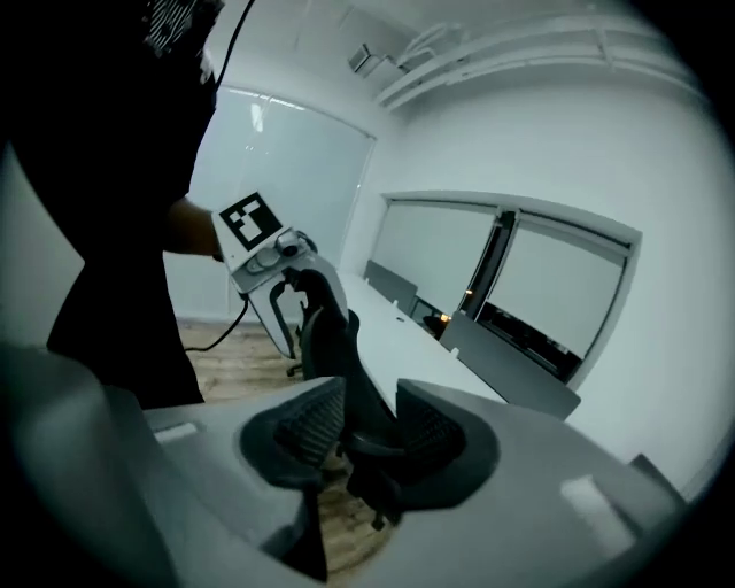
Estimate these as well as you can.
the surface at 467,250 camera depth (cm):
115.2
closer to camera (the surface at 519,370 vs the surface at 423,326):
surface at 519,370
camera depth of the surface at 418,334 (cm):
110.6
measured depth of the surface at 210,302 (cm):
145.6
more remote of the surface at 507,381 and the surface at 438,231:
surface at 438,231
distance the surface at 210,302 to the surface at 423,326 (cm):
213.6
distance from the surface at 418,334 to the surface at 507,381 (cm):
59.0
